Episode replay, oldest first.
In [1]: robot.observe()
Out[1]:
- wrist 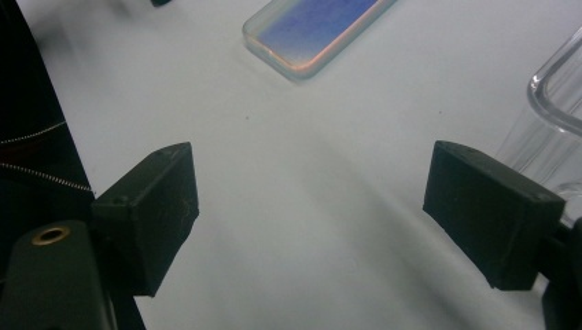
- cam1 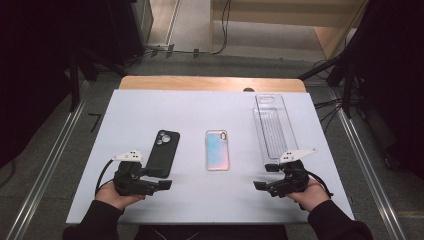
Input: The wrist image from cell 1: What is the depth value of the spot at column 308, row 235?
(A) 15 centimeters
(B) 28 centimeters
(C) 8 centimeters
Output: (A)
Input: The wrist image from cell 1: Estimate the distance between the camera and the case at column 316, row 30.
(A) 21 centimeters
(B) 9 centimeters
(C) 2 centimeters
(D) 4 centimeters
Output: (A)
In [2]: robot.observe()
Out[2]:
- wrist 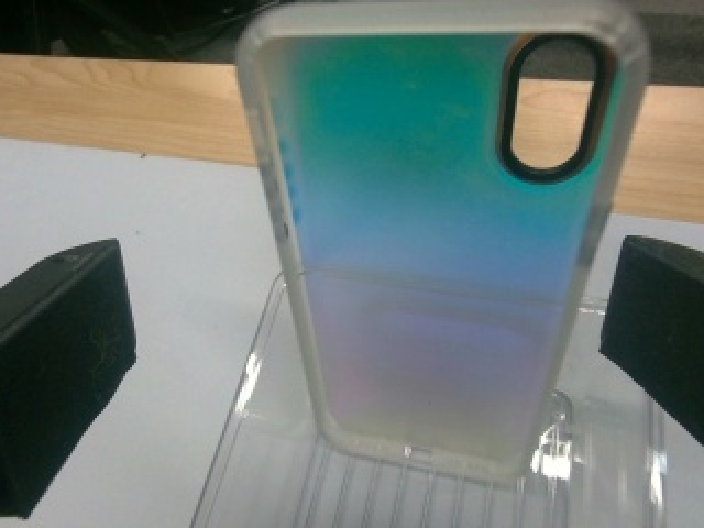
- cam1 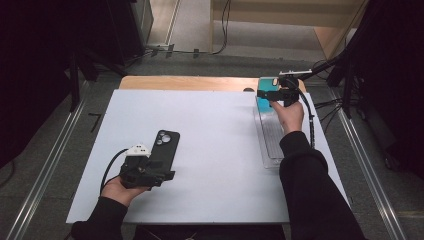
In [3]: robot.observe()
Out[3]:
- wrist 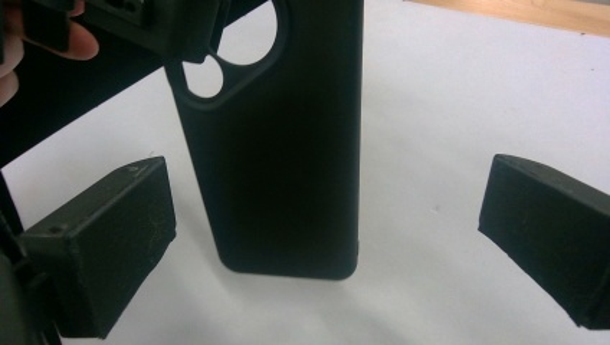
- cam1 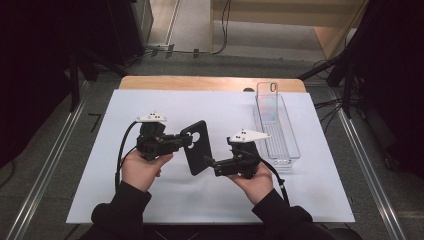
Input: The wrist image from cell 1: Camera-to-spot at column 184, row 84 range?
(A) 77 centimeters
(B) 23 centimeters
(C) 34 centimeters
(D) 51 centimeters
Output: (B)
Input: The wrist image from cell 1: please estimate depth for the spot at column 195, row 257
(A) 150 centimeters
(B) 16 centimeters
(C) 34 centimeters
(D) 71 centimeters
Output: (B)
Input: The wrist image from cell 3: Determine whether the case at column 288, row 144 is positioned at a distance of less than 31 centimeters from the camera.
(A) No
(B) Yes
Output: (B)
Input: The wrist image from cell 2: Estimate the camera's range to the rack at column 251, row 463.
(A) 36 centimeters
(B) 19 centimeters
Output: (B)
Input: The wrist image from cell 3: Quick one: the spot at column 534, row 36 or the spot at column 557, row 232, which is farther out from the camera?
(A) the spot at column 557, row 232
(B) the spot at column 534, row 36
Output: (B)
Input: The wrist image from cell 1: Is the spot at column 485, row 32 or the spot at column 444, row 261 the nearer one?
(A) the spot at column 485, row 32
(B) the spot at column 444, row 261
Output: (B)
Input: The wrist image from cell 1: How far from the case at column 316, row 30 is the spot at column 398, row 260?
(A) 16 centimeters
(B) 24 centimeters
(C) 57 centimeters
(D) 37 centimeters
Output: (A)
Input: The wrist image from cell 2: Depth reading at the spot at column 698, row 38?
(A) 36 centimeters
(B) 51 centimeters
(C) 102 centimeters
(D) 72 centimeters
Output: (C)
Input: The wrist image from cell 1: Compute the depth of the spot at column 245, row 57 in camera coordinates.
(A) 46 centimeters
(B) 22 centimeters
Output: (B)
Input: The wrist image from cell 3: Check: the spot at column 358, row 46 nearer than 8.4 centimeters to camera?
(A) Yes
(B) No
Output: (B)
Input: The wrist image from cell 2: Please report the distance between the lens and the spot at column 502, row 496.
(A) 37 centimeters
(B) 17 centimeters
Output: (B)
